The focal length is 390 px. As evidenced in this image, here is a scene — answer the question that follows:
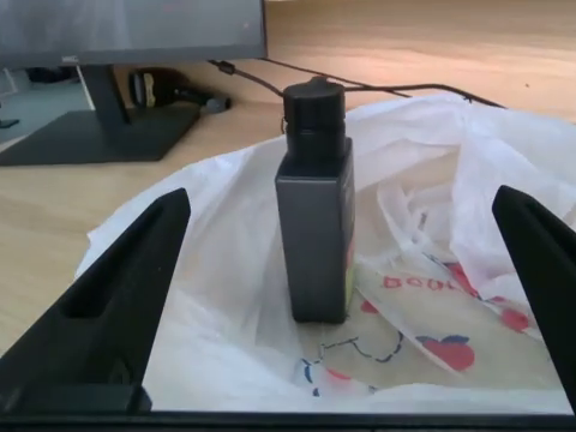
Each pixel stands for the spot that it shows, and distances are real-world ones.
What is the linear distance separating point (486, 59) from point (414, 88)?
93 millimetres

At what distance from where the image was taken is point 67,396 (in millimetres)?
60

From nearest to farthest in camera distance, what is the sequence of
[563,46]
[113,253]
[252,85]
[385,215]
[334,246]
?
1. [113,253]
2. [334,246]
3. [385,215]
4. [563,46]
5. [252,85]

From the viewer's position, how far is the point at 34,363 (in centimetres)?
6.5

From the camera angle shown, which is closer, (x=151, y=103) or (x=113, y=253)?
(x=113, y=253)

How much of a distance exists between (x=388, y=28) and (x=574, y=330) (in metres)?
0.500

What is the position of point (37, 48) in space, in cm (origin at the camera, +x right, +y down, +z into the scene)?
(-33.3, -22.3, 53.4)

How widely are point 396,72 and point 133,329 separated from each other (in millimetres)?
519

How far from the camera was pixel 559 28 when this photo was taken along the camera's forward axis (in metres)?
0.412

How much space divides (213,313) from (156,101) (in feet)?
1.572

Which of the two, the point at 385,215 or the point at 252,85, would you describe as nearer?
the point at 385,215

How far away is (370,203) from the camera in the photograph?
323 millimetres

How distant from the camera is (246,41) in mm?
455

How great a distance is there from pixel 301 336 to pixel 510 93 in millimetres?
417

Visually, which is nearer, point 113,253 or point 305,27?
point 113,253

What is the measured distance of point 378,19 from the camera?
49.5 cm

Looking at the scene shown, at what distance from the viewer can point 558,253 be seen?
0.086 m

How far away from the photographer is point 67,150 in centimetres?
50.3

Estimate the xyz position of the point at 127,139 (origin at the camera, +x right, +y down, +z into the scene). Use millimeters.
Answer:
(-204, -98, 510)

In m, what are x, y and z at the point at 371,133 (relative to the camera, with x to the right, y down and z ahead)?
(0.066, -0.065, 0.302)

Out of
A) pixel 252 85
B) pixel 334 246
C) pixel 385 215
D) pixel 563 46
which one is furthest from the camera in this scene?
pixel 252 85

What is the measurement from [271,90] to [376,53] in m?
0.165

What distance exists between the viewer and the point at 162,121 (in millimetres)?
551
